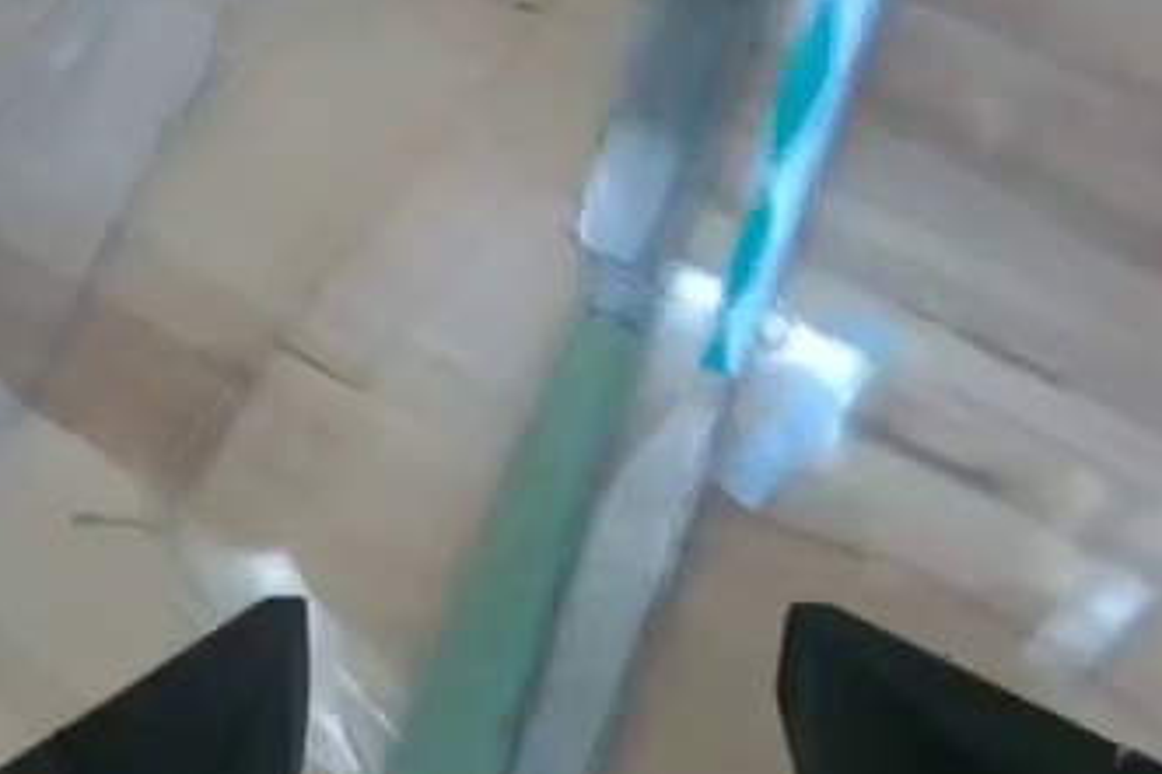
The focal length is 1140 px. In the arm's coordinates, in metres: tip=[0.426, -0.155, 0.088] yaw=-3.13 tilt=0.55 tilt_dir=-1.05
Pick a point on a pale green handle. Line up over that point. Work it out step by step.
Pale green handle: pixel (484, 656)
Spot straight below the gripper: (656, 620)
Error right in the image ≈ -0.031 m
Error up in the image ≈ -0.007 m
Image right, in the arm's axes = (cos(yaw), sin(yaw)) = (cos(-3.13), sin(-3.13)) = (-1.000, -0.012)
Image up, in the arm's axes = (-sin(yaw), cos(yaw)) = (0.012, -1.000)
Move = error right × image right + error up × image up = -0.031 × (-1.000, -0.012) + (-0.007) × (0.012, -1.000) = (0.031, 0.007) m
Target = tip + move = (0.426, -0.155) + (0.031, 0.007) = (0.457, -0.148) m
Distance to move = √(0.031² + 0.007²) = 0.032 m
Lined up already (within 0.02 m)? 0.032 ≥ 0.02, so no
